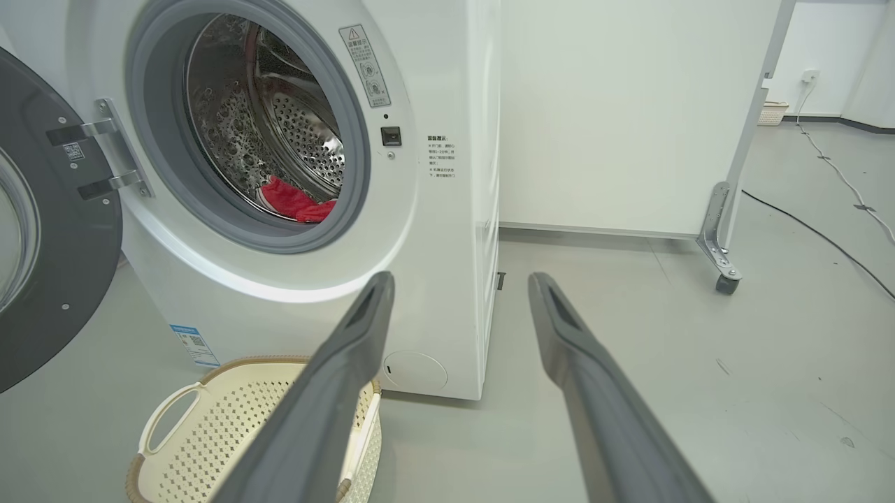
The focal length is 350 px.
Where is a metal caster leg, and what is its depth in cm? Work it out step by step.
Position in the image: (728, 280)
Edge pixels: (711, 197), (723, 293)
Apparent span = √((723 - 711)² + (293 - 197)²) = 97 px
Actual span ≈ 23.6 cm
Depth = focal length × actual span / apparent span = 350 × 23.6 / 97 = 85.2 cm
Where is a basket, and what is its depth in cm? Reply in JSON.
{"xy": [178, 470], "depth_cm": 43.3}
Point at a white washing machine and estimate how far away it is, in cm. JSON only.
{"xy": [368, 84], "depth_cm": 34.9}
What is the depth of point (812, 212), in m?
1.143
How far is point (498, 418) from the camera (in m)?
0.565
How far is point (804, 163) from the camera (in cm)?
153.3
